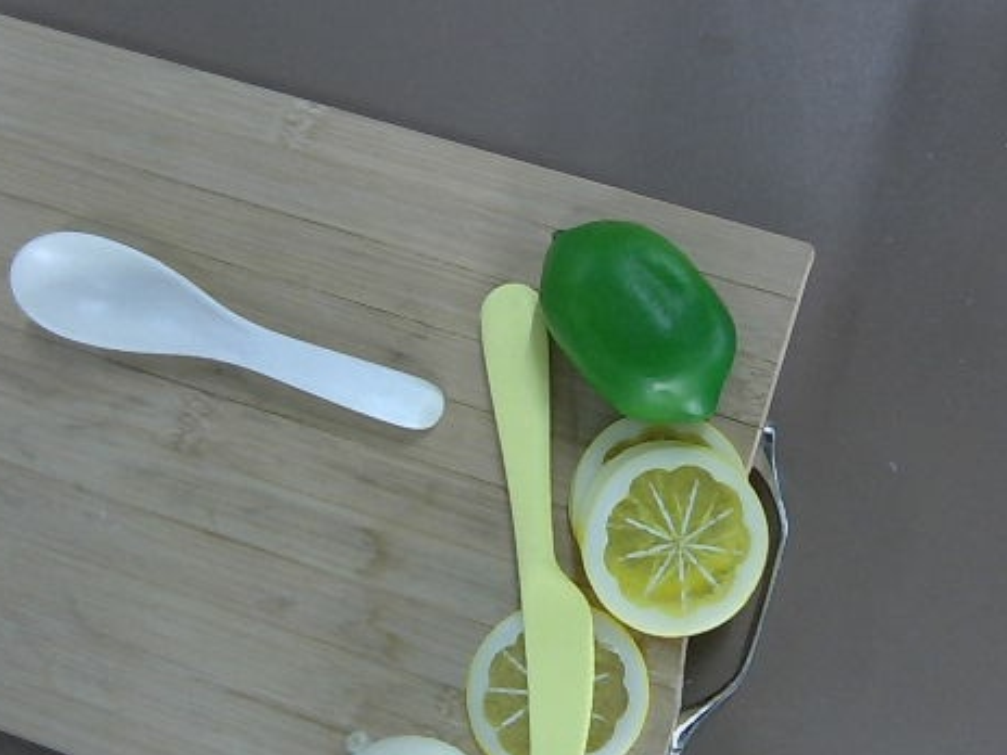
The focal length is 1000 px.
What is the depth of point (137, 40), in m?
0.38
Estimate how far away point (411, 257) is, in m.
0.35
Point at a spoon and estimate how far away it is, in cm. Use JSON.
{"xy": [92, 289], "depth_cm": 34.0}
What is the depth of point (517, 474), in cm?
33.1
